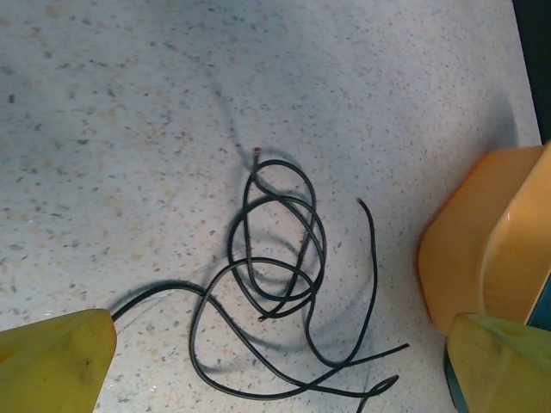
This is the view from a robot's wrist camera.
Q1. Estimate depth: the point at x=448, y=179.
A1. The depth is 358mm.

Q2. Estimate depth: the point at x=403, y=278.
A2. The depth is 324mm.

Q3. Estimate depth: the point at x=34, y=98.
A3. The depth is 135mm.

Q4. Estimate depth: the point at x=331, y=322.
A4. The depth is 264mm.

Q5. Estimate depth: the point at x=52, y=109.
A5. The depth is 139mm.

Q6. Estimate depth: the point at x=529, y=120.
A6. The depth is 497mm.

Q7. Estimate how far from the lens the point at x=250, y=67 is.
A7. Depth: 195mm.

